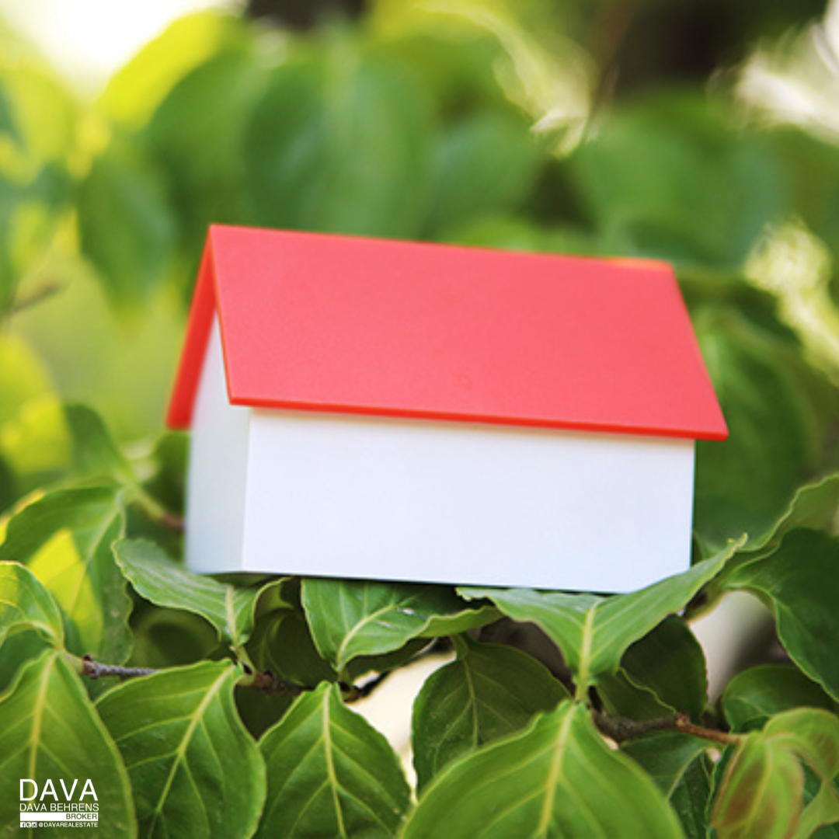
**Question:** Give the true size of the miniature house model along its longest axis. No need to be exact.
**Answer:** 10cm.

**Question:** Can you measure the green leaf at (601, 616) to the miniature house model at (437, 416)? No need to be exact.
**Answer:** 5cm.

**Question:** How far away from the viewer does the green leaf at (601, 616) sit? No need to be exact.
**Answer:** 27cm.

